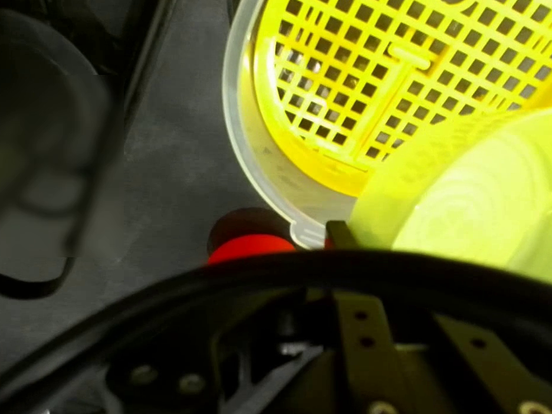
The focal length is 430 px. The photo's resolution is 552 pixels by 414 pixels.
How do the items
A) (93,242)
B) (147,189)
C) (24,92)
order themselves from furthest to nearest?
(93,242) > (147,189) > (24,92)

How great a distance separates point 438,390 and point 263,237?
22.4 centimetres

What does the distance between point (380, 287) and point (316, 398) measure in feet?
0.114

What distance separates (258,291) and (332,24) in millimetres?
157

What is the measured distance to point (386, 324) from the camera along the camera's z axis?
9.5 cm

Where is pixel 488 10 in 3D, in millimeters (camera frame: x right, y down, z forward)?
(103, -95, 210)

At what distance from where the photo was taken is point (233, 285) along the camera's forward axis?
0.350ft

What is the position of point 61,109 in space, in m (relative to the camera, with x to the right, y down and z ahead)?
(-0.098, -0.044, 0.197)

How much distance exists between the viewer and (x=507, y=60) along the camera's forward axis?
0.223m

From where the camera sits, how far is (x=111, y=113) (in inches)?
8.58

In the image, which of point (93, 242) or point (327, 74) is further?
point (93, 242)

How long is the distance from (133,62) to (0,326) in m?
0.314

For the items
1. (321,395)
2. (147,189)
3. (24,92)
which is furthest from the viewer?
(147,189)

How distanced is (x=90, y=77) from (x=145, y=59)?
0.159 ft

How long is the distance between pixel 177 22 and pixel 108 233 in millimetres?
170

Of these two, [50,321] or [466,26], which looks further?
[50,321]

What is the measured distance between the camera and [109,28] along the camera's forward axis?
0.221 metres

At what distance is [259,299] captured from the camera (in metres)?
0.110

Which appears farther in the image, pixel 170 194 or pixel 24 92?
pixel 170 194

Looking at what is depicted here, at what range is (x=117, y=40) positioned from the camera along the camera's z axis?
0.735 ft

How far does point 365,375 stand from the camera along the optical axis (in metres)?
0.077

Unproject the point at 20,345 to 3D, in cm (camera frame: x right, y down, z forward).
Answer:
(-25.2, 13.7, 42.7)

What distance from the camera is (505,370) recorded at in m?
0.079
